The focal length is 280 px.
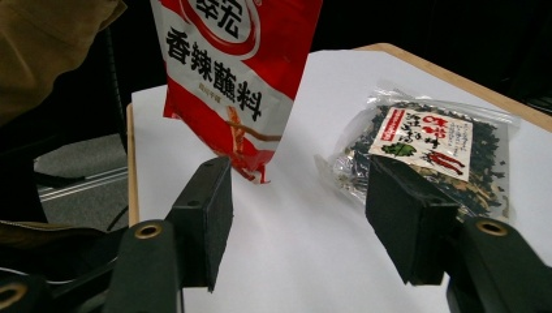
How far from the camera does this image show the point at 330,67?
54.9 centimetres

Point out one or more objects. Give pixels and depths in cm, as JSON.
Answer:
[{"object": "packet", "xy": [237, 72], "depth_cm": 18.3}]

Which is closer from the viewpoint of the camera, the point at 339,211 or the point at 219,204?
the point at 219,204

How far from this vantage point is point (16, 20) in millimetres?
266

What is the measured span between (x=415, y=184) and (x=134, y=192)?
338 mm

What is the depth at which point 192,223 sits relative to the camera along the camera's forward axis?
70 millimetres

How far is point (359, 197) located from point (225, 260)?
14.0cm

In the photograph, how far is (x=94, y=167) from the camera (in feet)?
4.439

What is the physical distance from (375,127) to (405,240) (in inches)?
12.00

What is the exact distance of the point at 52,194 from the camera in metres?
1.233

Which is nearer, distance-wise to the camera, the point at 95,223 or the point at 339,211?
the point at 339,211

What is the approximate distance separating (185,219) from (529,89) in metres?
1.967

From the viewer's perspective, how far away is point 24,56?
11.18 inches

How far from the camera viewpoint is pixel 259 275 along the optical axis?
0.243 metres

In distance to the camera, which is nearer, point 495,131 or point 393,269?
point 393,269

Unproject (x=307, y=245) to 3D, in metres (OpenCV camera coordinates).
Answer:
(0.030, 0.083, 0.262)

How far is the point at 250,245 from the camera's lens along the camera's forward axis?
0.872 ft

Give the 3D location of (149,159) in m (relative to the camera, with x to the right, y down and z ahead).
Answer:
(-0.165, 0.004, 0.369)
